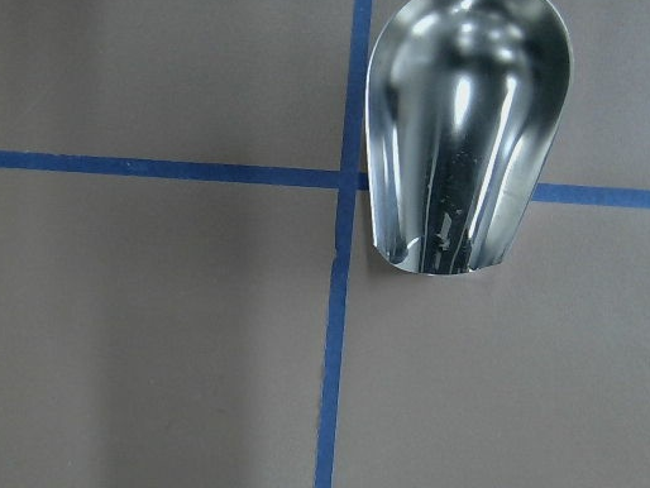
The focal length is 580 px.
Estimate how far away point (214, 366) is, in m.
0.342
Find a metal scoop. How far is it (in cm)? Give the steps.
Location: (469, 71)
Edge pixels: (367, 128), (555, 128)
Span in pixels = 555 - 367 = 188 px
Actual span ~ 9.2 cm
Depth = focal length * actual span / span in pixels = 580 * 9.2 / 188 = 28.4 cm
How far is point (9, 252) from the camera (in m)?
0.347
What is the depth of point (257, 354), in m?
0.339
